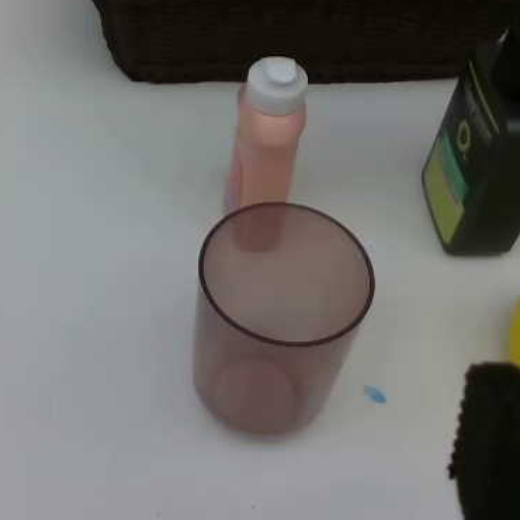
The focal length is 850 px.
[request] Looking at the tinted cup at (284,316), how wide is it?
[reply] Close to 6.5 centimetres.
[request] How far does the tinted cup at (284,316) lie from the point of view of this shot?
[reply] It's roughly 37.3 centimetres from the lens.
